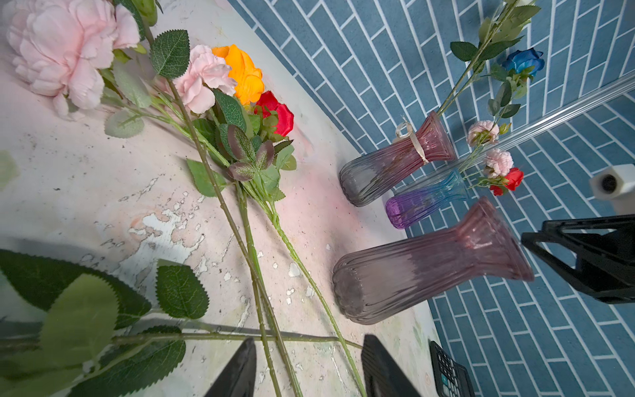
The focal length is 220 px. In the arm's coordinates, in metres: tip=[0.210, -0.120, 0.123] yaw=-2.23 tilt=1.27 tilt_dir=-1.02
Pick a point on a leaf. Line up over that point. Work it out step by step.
Leaf: at (170, 46)
Where the gripper would land: (176, 366)
Gap right in the picture ≈ -0.102 m
Gap up in the picture ≈ 0.207 m
Picture right, in the arm's axes = (cos(yaw), sin(yaw)) = (cos(-2.23), sin(-2.23)) = (-0.612, -0.790)
Picture up, in the arm's axes = (-sin(yaw), cos(yaw)) = (0.790, -0.612)
Move = gap right × picture right + gap up × picture up = -0.102 × (-0.612, -0.790) + 0.207 × (0.790, -0.612) = (0.226, -0.046) m
New position = tip + move = (0.210, -0.120) + (0.226, -0.046) = (0.436, -0.166) m
Distance to move = √(0.226² + (-0.046)²) = 0.231 m
Lined up to begin with (within 0.02 m)? 0.231 ≥ 0.02, so no
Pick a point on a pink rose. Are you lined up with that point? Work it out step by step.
Pink rose: at (208, 70)
Where the gripper would land: (176, 366)
Gap right in the picture ≈ -0.071 m, after correcting for the viewing angle (in raw pixels, the point is right of the landing spot)
Gap up in the picture ≈ 0.214 m
Picture right, in the arm's axes = (cos(yaw), sin(yaw)) = (cos(-2.23), sin(-2.23)) = (-0.612, -0.790)
Picture up, in the arm's axes = (-sin(yaw), cos(yaw)) = (0.790, -0.612)
Move = gap right × picture right + gap up × picture up = -0.071 × (-0.612, -0.790) + 0.214 × (0.790, -0.612) = (0.213, -0.075) m
New position = tip + move = (0.210, -0.120) + (0.213, -0.075) = (0.423, -0.195) m
Distance to move = √(0.213² + (-0.075)²) = 0.226 m
Lined up (within 0.02 m)? 0.226 ≥ 0.02, so no
